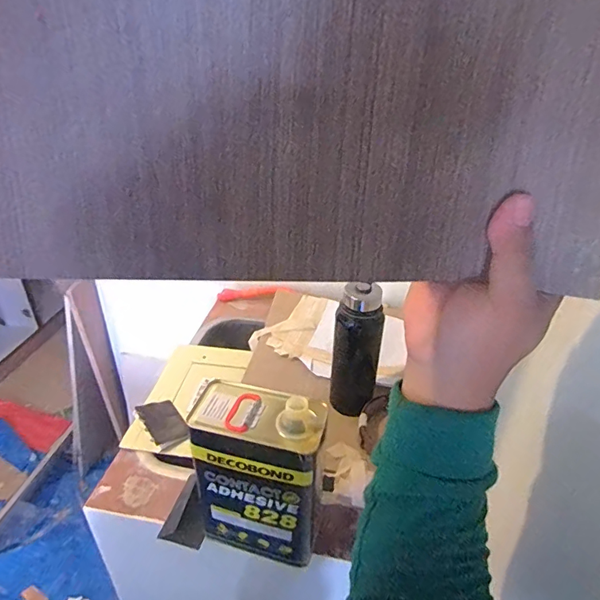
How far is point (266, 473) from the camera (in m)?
0.567
